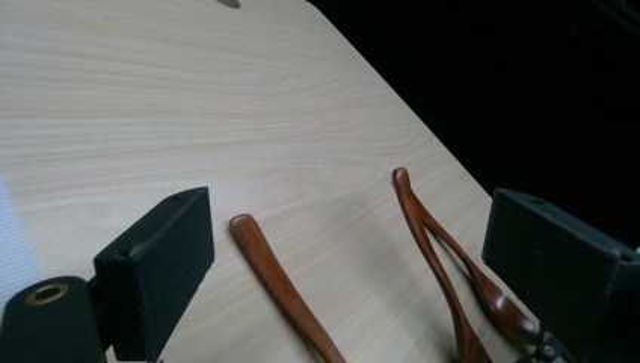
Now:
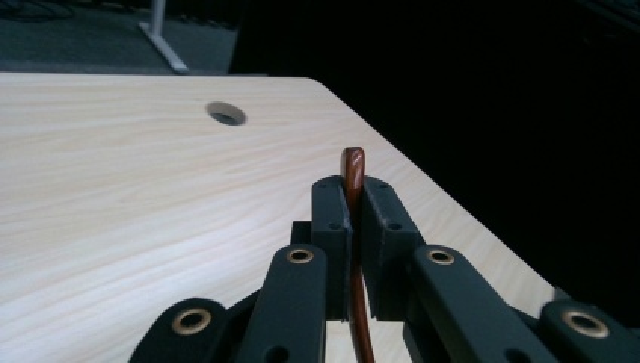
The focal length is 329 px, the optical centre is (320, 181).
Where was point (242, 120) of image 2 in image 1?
[236, 6]
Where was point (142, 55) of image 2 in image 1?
out of view
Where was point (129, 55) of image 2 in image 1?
out of view
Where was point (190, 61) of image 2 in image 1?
out of view
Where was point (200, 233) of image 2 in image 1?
[184, 69]
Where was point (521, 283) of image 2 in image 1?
[481, 206]
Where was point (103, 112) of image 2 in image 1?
out of view
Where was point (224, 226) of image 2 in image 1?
[209, 72]
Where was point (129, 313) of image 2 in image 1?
[106, 100]
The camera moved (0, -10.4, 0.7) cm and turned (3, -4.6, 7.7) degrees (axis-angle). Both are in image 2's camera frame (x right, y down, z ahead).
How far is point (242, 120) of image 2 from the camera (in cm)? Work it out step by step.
Match in image 1: (236, 6)
Lens distortion: small
Without the rotation = (236, 6) rotated by (-3, 4.6, -7.7) degrees = (245, 41)
Disparity in y = 41 - 120 = -79 px
Pixels from centre = 41 - 181 = -140 px
Depth = (focal length · move down - pixels from centre · move ahead) / disparity = (329 · (-10.4) - (-140) · 0.7) / (-79) = (-3421.6 - (-98)) / (-79) = -3323.6 / (-79) = 42.1 cm
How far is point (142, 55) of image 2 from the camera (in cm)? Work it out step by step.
Match in image 1: out of view, so can't triangulate
Estimated depth ≈ 165.4 cm
